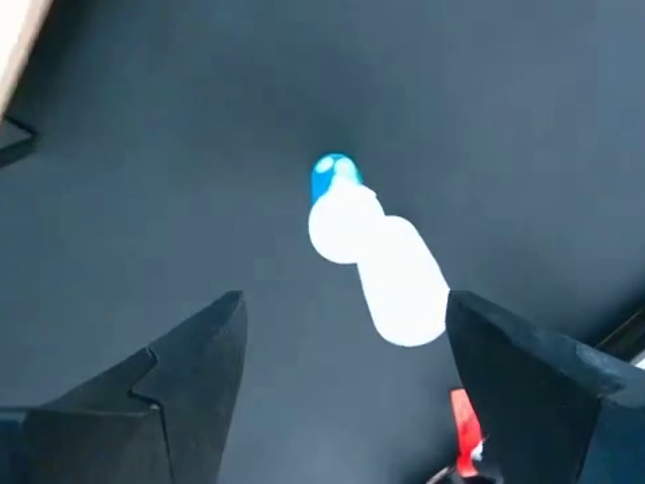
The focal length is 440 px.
the white cap @ x=336, y=188 range from camera:
17.9 cm
direct distance the white bottle @ x=406, y=291–the white cap @ x=336, y=188:
5.0 cm
pixel x=395, y=448 depth:
28.2 cm
pixel x=57, y=346 observed depth:
23.8 cm
depth of pixel x=445, y=114:
19.5 cm
